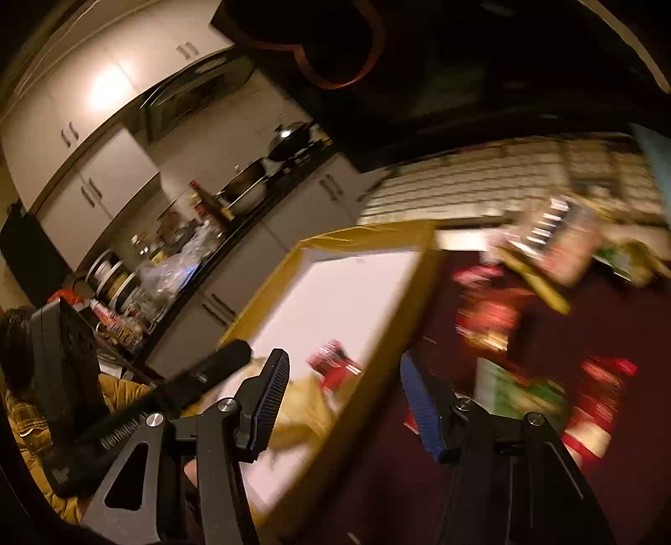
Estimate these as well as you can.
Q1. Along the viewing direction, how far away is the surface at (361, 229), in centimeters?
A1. About 31.6 centimeters.

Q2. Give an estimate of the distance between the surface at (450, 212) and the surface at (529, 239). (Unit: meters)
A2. About 0.107 meters.

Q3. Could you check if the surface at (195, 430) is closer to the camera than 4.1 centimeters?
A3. No.

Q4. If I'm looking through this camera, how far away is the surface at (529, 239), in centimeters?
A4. About 16.4 centimeters.

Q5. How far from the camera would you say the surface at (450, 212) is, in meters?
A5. About 0.257 meters.

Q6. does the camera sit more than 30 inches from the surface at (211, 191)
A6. Yes.

